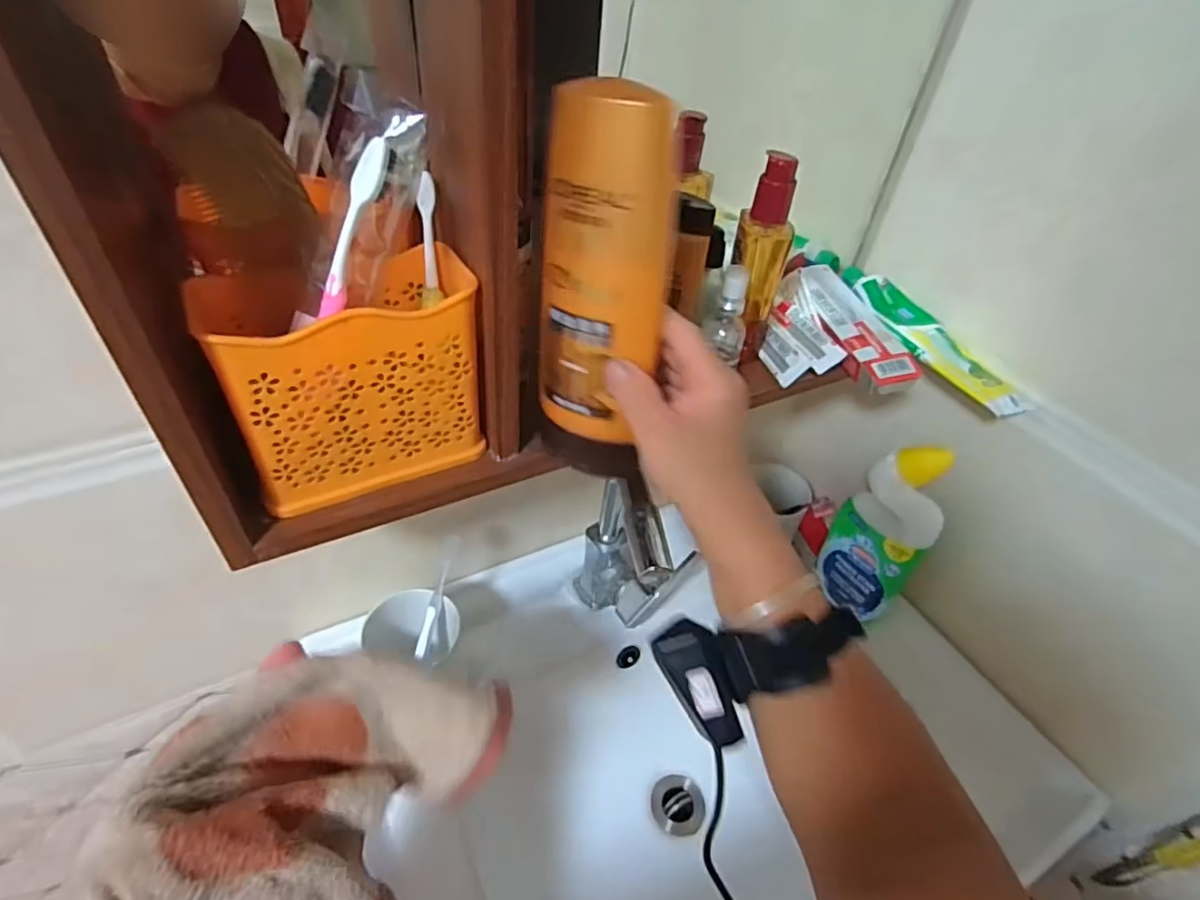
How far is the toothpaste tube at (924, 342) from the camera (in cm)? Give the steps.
Opposite edges: (847, 268), (1011, 415)
Physical size: about 19.1 cm
Apparent size = sqrt((1011 - 847)^2 + (415 - 268)^2) = 220 px
Focal length: about 600 px
Distance = focal length * physical size / apparent size = 600 * 19.1 / 220 = 52.1 cm
